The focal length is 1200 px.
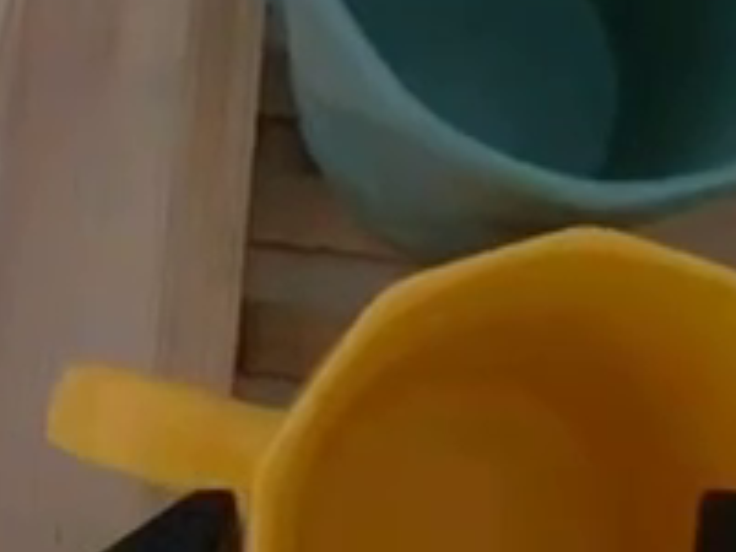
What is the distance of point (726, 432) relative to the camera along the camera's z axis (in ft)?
0.61

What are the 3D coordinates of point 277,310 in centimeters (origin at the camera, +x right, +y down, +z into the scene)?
(-1.9, 0.8, 24.9)

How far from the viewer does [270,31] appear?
0.25 metres

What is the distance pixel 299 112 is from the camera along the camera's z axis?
0.759 feet

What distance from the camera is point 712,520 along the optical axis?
10.2cm

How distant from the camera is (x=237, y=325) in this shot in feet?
0.77

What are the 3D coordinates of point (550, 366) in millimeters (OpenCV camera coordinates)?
(33, 16, 214)

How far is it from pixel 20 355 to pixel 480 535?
100mm

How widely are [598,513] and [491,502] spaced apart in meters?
0.02

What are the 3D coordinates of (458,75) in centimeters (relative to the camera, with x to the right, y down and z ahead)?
(1.9, -4.2, 25.5)

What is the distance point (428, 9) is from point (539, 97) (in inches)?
1.18

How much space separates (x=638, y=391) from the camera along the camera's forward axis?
20.2 centimetres

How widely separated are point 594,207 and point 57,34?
14.3 centimetres

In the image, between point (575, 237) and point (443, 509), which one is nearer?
point (575, 237)

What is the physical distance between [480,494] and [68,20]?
0.13 meters

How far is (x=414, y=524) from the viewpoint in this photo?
234 millimetres

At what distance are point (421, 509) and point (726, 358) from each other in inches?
3.28

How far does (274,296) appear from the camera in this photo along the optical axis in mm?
249

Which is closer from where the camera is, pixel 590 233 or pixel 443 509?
pixel 590 233

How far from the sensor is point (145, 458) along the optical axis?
16.0cm
